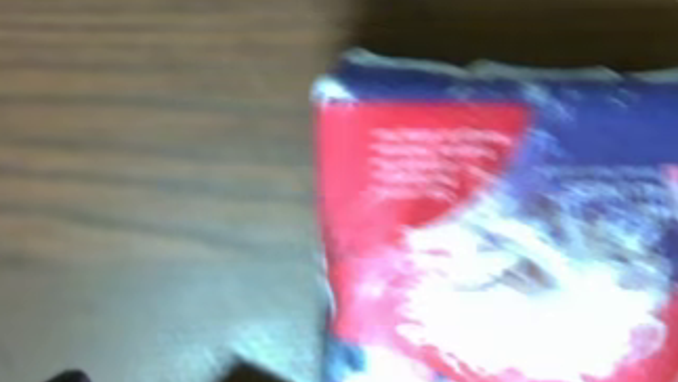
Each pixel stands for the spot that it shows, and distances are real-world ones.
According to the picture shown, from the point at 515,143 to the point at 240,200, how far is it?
0.381 ft

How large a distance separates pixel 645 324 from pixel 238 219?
15.0cm

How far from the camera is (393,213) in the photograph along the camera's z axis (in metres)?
0.196

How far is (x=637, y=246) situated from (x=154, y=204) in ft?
0.568

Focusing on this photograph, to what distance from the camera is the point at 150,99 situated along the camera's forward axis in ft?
0.847

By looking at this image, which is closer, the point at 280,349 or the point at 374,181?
the point at 374,181

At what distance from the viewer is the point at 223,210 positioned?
26.5cm

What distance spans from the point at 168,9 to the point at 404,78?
0.340 feet

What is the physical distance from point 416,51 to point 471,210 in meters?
0.080

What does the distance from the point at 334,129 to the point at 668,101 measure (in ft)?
0.315

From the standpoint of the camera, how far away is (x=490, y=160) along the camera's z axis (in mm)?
190

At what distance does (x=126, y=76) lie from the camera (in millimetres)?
257

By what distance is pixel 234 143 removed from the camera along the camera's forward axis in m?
0.260

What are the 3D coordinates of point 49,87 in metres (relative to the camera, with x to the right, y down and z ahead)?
(-0.104, -0.038, 0.259)

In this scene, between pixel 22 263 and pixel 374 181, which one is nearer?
pixel 374 181

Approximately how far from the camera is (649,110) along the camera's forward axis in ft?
0.606

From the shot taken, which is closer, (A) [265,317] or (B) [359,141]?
(B) [359,141]

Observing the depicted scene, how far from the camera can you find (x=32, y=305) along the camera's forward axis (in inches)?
10.91

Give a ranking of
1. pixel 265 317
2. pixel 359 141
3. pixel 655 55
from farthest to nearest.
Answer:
pixel 265 317 → pixel 655 55 → pixel 359 141

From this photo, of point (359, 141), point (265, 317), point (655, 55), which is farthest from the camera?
point (265, 317)

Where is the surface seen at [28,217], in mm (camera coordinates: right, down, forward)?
(-115, 9, 270)

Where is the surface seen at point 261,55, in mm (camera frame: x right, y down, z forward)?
(-28, -50, 253)

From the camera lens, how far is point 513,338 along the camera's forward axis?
203 millimetres
